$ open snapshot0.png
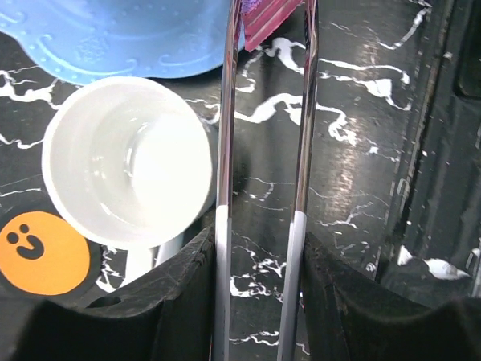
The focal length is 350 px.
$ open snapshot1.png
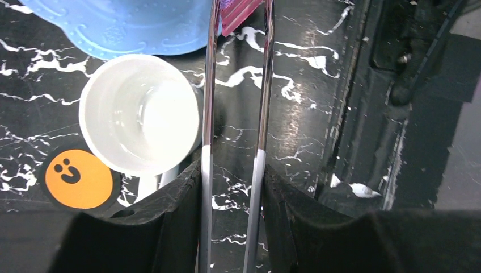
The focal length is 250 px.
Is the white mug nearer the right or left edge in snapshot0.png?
left
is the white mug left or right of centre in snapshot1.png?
left
